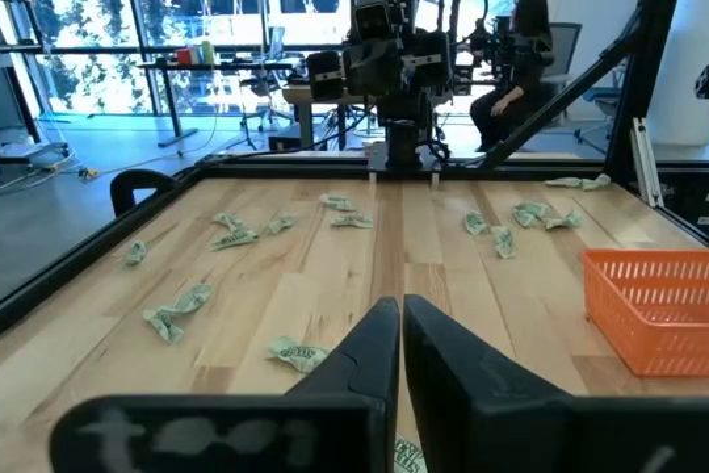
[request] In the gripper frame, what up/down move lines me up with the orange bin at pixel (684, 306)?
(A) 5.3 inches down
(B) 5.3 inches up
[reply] A
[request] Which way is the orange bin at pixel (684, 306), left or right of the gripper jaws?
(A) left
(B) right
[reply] B
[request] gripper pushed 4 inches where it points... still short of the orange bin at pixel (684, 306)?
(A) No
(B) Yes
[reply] B
